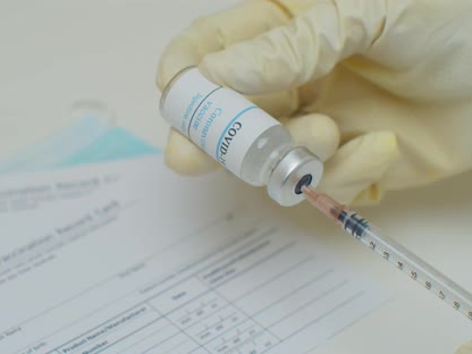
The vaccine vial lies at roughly 378 mm from the camera.
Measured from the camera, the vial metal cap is 380 mm away.
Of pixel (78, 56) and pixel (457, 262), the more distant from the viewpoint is pixel (78, 56).
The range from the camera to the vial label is 385 mm.
